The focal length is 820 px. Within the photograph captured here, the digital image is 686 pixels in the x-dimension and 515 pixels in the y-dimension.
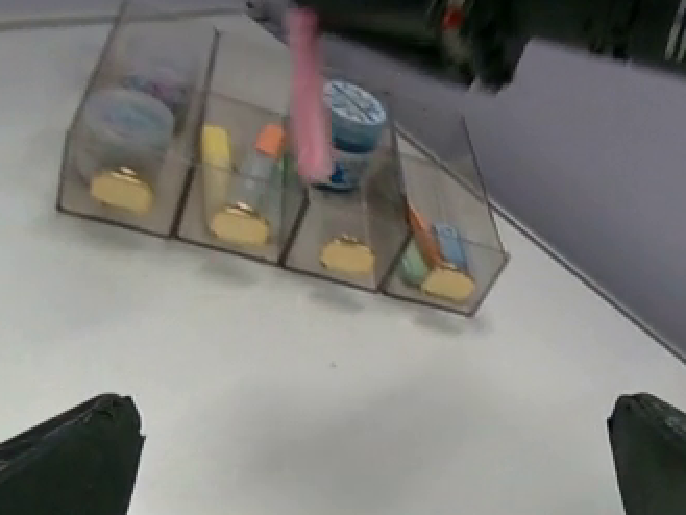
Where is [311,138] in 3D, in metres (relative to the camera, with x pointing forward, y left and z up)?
(0.385, 0.014, 0.054)

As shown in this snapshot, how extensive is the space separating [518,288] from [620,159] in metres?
0.170

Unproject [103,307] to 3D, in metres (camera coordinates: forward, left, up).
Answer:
(0.509, 0.146, -0.031)

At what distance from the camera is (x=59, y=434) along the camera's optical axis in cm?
12.2

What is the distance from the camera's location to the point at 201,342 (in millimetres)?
514

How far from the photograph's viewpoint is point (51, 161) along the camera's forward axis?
599 millimetres

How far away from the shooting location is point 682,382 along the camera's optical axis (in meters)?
0.677

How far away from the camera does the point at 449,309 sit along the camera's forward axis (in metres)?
0.628

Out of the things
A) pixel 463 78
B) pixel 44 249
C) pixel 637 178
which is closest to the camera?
pixel 463 78

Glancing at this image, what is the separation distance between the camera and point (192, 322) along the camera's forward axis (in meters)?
0.526

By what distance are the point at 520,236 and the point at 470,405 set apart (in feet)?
0.834

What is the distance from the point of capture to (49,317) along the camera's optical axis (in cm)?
48.6

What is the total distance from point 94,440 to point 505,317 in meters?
0.548

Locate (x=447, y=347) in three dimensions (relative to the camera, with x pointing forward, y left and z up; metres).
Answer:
(0.598, -0.077, -0.067)

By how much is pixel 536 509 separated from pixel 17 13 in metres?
0.603

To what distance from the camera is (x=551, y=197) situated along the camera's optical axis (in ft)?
2.656

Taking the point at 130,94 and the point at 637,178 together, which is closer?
the point at 130,94

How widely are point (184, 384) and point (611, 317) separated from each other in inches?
15.99

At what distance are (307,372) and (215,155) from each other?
0.686ft

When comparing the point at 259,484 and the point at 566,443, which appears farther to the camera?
the point at 566,443

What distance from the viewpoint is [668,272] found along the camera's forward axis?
752mm

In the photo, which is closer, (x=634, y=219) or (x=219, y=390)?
(x=219, y=390)

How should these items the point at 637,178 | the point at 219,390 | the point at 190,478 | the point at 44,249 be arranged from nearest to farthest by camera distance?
the point at 190,478, the point at 219,390, the point at 44,249, the point at 637,178
